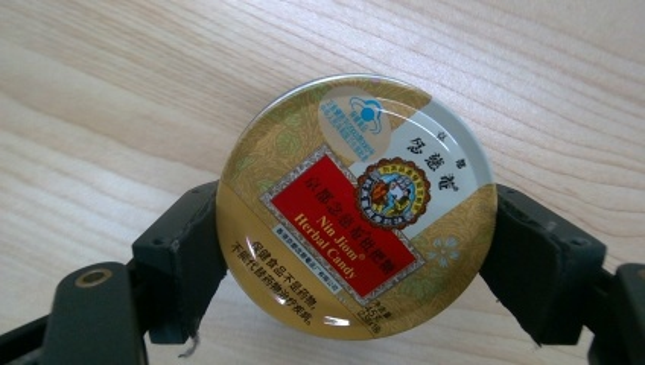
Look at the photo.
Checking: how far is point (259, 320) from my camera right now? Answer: 13 centimeters
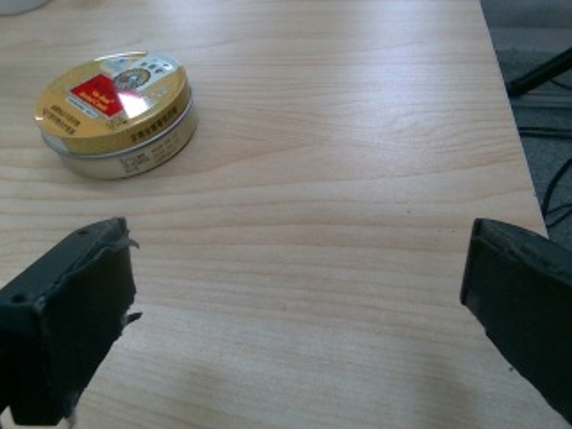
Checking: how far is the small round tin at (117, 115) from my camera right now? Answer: 16 centimeters
